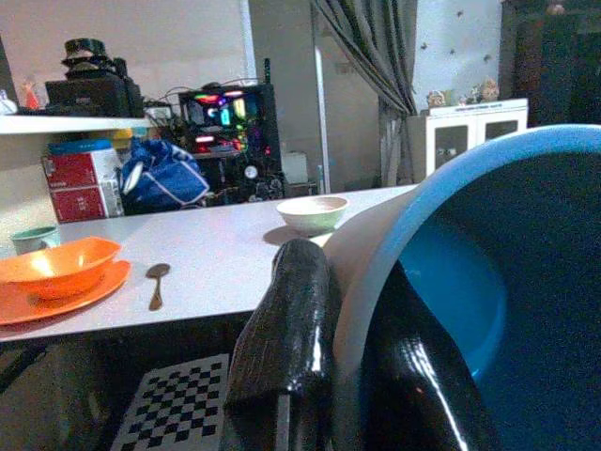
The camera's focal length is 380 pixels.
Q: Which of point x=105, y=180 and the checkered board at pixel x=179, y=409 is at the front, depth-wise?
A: the checkered board at pixel x=179, y=409
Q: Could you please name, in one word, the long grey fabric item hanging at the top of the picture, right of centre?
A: Curtain
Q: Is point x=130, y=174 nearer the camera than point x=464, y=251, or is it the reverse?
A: point x=464, y=251
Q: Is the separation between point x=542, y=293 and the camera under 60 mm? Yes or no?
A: no
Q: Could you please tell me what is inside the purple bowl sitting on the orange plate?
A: The bowl on the orange plate is actually orange, not purple.
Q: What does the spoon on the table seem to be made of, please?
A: Metal
